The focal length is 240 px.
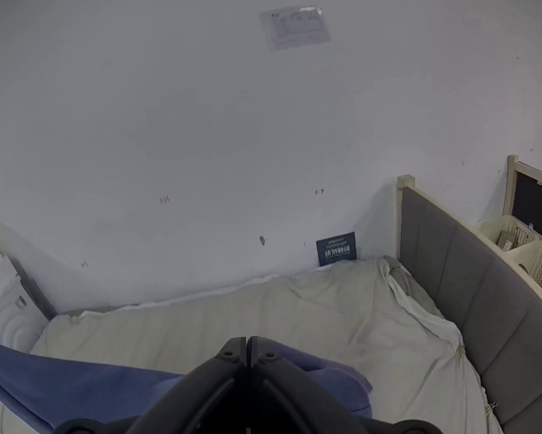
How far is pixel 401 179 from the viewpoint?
871 millimetres

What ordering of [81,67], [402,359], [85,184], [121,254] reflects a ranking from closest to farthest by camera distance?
[402,359]
[81,67]
[85,184]
[121,254]

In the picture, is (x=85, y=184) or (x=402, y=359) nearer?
(x=402, y=359)

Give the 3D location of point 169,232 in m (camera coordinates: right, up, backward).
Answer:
(-0.443, -0.064, -0.984)

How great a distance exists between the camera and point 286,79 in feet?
2.584

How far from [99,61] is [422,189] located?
1487 millimetres

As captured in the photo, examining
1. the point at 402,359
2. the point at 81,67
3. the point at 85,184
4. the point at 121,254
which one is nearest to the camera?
the point at 402,359

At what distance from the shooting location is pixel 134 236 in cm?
98.2

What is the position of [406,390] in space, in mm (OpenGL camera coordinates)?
(353, -423, -437)

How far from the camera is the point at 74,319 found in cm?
96.7

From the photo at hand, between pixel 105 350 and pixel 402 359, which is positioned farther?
pixel 105 350

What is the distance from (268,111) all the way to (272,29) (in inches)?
12.63

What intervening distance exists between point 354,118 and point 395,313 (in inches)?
28.02

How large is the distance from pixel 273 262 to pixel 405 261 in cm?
57.1

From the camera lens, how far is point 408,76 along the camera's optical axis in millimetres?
786

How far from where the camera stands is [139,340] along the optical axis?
80.2cm

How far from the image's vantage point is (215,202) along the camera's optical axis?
94.8 cm

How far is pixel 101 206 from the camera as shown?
2.995 ft

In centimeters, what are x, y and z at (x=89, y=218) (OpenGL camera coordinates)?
(-86.0, 0.7, -92.9)

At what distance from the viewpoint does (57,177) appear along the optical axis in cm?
83.0

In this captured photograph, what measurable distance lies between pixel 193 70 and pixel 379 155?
788mm

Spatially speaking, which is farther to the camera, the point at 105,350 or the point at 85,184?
the point at 85,184

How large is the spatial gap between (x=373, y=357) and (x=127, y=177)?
109.4 centimetres
